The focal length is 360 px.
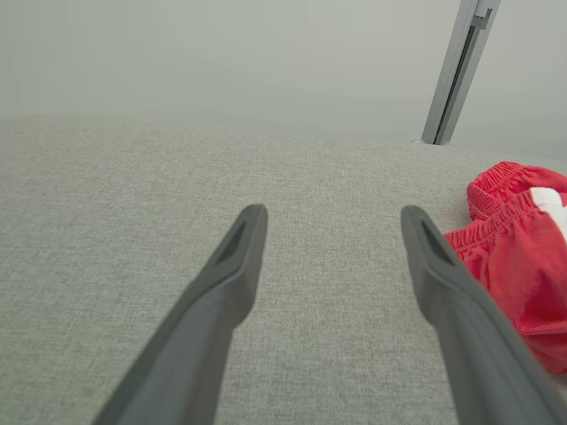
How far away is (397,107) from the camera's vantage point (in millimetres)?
672

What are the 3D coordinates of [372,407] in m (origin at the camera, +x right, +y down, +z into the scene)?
(0.042, 0.092, 0.166)

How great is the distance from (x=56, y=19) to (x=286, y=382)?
76.0 cm

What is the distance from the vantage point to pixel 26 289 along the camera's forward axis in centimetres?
22.1

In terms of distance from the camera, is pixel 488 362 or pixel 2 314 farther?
pixel 2 314

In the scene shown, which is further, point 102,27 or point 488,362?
point 102,27

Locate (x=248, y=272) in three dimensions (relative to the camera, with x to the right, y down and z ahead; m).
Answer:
(-0.008, 0.014, 0.085)

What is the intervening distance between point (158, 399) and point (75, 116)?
46.4 centimetres

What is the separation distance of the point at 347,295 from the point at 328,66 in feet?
1.768

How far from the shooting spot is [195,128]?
1.374 feet

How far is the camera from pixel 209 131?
0.412 meters

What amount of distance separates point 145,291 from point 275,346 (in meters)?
0.082

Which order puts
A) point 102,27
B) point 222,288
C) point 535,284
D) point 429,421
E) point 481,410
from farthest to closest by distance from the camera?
point 102,27 > point 429,421 > point 535,284 > point 222,288 > point 481,410

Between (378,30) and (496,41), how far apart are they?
0.725 feet

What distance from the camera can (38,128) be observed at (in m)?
0.413

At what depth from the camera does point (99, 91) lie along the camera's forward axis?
0.742m

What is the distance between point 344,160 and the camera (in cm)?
35.1

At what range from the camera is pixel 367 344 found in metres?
0.189

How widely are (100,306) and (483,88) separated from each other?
2.308ft

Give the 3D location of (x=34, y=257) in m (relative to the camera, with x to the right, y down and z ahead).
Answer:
(-0.149, 0.027, 0.240)

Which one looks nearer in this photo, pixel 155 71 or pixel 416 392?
pixel 416 392

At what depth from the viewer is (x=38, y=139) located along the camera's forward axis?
38.2cm

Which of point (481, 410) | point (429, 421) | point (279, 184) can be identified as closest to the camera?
point (481, 410)
